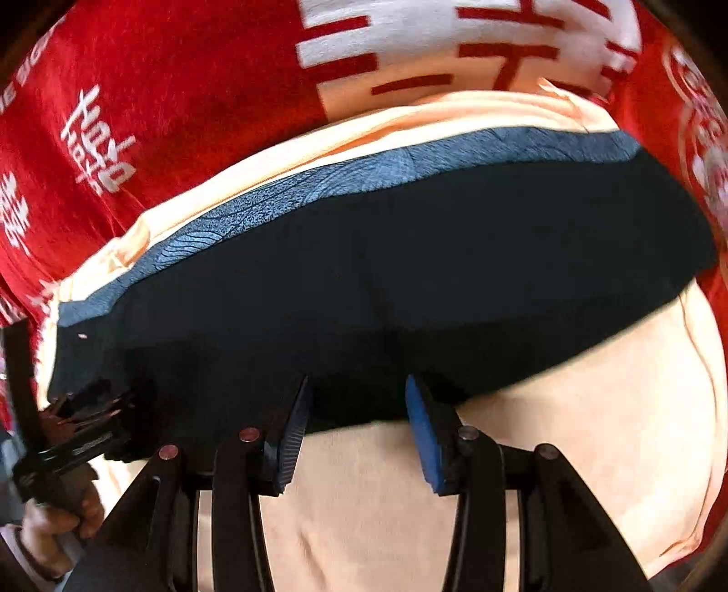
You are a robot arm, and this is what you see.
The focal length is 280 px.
Query: Is the point at (517, 253) farther from the camera than the point at (158, 168), or is it the other way around?
Result: My answer is the point at (158, 168).
Query: Say the depth of the point at (356, 294). Roughly is fine.
Result: 159 millimetres from the camera.
Query: Camera distance of the point at (380, 265)? Roughly is fine.
Result: Looks like 159 millimetres.
Query: What's the 3D distance the point at (158, 168) to the point at (156, 298)? Roughly is fine.
Result: 149 millimetres or so.
Query: What's the distance to the point at (402, 457) from the camera position? Roughly is fine.
Result: Depth: 137 millimetres.
Query: So how far is the point at (380, 265) from the point at (356, 294)? Roughly is fine.
Result: 22 millimetres
